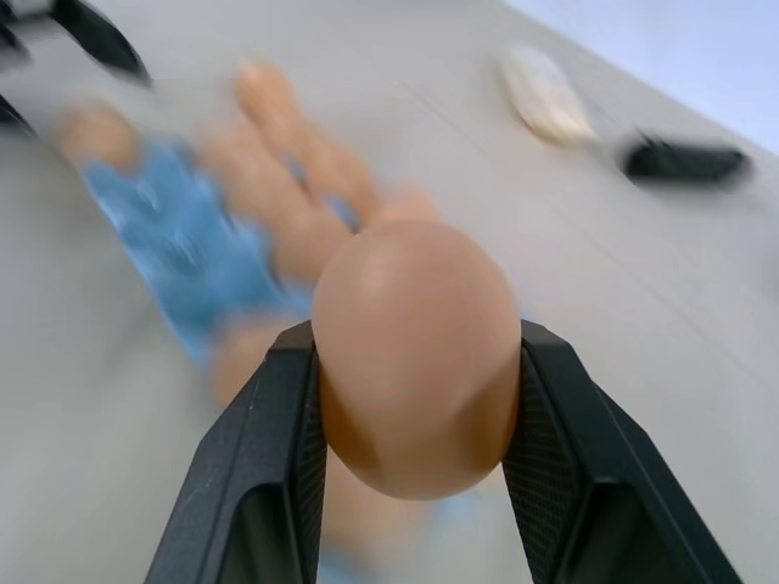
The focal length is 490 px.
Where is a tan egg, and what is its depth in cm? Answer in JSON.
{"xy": [415, 321], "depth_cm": 7.2}
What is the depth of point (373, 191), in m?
0.274
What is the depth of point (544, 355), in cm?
7.5
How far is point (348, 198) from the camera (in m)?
0.263
